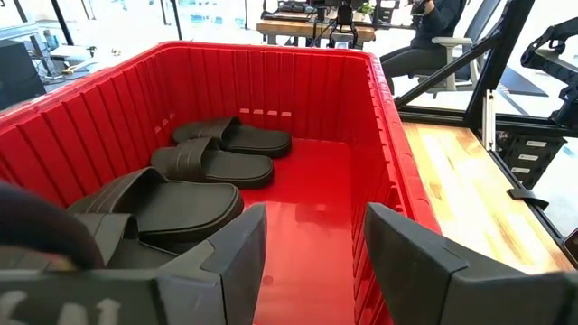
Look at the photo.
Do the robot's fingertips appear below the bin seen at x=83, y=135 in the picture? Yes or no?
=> Yes.
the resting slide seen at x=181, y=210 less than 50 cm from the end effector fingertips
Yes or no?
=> Yes.
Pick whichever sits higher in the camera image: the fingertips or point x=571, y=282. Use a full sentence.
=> In the camera image, the fingertips appear higher than point x=571, y=282.
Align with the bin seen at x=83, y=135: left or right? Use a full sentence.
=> To grasp the bin seen at x=83, y=135, the jaws have to slide left.
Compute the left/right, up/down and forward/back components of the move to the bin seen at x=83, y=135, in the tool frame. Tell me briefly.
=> Shift 29.7 cm left, 4.2 cm down and 29.1 cm forward.
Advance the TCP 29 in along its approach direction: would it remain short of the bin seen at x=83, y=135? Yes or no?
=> No.
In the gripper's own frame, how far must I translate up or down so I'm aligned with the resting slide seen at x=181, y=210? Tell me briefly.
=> Go 11.2 cm down.
